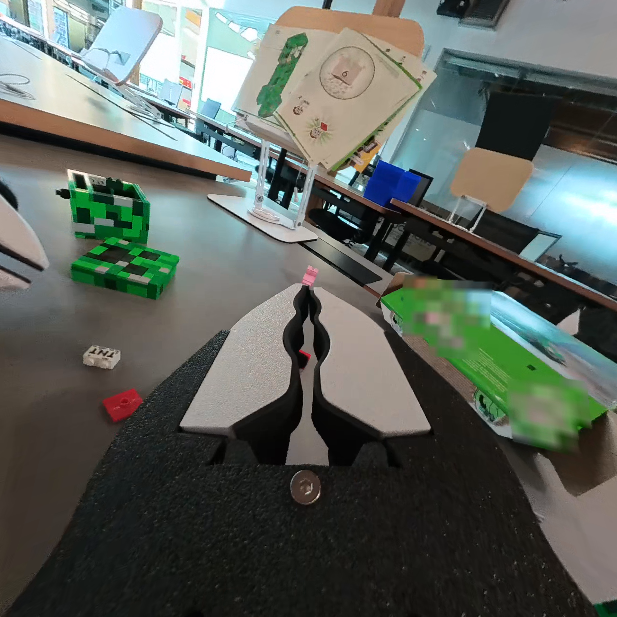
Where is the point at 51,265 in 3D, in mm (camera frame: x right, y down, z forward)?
(-219, -37, 221)

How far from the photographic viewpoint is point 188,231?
1.261 ft

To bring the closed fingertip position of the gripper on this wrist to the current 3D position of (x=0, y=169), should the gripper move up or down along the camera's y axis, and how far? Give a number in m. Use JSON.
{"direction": "up", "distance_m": 0.164}

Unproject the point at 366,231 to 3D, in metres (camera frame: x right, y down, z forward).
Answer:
(0.526, -0.691, 2.333)

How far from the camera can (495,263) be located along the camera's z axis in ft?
4.750

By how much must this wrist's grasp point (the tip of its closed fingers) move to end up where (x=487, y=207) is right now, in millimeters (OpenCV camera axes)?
(926, -515, 1197)

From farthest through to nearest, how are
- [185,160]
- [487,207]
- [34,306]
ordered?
[487,207], [185,160], [34,306]

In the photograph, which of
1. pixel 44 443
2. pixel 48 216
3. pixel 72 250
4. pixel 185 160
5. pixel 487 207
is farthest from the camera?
pixel 487 207

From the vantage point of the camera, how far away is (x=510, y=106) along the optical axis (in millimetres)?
1138

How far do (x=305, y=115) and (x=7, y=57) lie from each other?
3.545 ft

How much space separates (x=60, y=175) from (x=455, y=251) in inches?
66.34

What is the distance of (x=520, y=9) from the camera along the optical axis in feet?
8.615

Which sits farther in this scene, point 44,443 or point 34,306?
point 34,306

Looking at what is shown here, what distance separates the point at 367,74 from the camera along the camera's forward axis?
0.402m

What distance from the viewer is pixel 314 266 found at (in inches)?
18.20

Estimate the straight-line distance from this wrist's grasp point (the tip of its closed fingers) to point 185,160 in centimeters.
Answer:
66.9

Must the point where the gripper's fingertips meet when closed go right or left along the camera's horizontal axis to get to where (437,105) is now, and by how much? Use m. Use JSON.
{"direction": "right", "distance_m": 1.647}

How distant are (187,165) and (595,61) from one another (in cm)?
394.1

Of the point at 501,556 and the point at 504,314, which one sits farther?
the point at 504,314

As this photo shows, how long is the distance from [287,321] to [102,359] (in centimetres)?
13.9

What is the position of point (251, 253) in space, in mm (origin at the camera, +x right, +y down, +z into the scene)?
(-89, -87, 405)

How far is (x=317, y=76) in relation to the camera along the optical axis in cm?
41.3

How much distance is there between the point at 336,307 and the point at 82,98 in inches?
40.78

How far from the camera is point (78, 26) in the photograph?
413.5 centimetres

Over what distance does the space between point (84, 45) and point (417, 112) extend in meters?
5.396

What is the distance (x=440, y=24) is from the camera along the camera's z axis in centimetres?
302.5

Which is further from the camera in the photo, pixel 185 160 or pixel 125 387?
pixel 185 160
